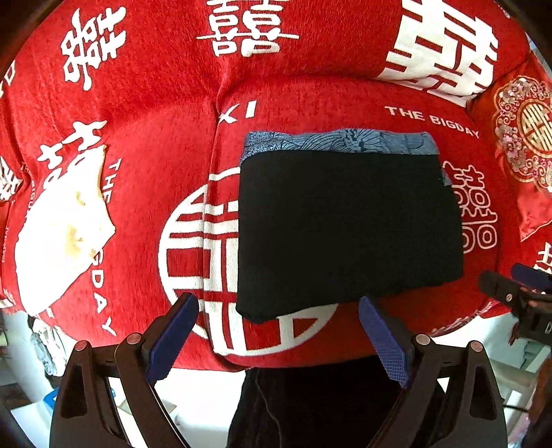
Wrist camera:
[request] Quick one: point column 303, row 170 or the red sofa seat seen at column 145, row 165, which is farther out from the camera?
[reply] The red sofa seat seen at column 145, row 165
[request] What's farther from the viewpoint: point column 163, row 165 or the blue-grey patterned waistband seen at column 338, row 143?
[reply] Point column 163, row 165
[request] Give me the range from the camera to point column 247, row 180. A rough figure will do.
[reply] 22 cm
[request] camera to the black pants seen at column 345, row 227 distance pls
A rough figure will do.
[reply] 20 cm
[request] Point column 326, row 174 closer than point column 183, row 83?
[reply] Yes
